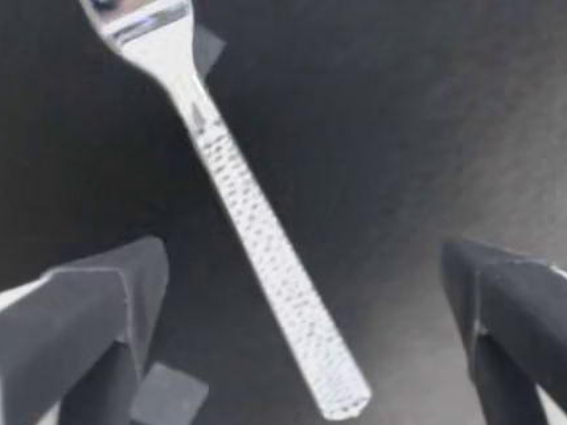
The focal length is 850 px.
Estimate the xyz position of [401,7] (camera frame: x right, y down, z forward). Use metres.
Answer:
(0.033, -0.059, 0.240)

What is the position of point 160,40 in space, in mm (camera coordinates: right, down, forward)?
(-32, -45, 224)

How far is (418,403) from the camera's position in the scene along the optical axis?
0.869ft

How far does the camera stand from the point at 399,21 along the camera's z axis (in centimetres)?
24.0

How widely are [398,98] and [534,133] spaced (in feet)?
0.15

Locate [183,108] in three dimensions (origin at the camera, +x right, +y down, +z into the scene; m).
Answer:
(-0.027, -0.028, 0.231)

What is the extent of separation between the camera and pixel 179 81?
0.751 feet

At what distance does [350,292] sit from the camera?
25.3 cm

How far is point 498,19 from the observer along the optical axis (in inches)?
9.68

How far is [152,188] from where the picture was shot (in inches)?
9.24

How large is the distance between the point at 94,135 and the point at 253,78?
46 millimetres

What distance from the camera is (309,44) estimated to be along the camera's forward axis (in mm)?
236

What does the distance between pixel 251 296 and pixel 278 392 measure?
3.2cm

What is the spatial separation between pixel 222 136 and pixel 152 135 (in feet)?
0.06

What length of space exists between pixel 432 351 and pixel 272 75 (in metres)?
0.10

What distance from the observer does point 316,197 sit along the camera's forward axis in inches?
9.64

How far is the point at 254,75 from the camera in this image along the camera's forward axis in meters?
0.23

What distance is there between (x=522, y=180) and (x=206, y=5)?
0.11m
